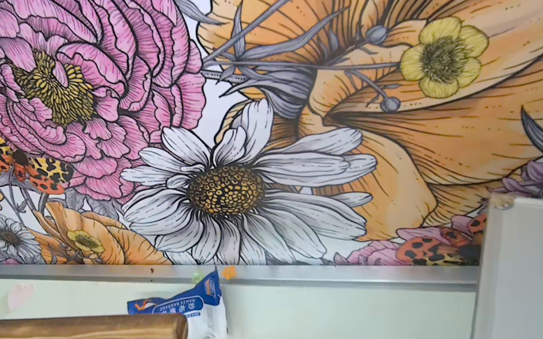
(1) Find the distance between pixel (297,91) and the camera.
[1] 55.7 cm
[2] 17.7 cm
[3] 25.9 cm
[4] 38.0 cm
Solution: 4
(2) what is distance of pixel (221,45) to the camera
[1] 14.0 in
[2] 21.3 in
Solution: 1
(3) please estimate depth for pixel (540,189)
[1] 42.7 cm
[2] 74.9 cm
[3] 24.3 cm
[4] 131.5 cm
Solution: 1
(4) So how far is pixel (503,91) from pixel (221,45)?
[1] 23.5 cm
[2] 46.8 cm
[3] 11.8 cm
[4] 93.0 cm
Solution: 1
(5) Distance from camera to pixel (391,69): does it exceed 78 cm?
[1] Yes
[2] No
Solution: 2
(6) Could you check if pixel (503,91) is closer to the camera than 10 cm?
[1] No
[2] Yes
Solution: 1
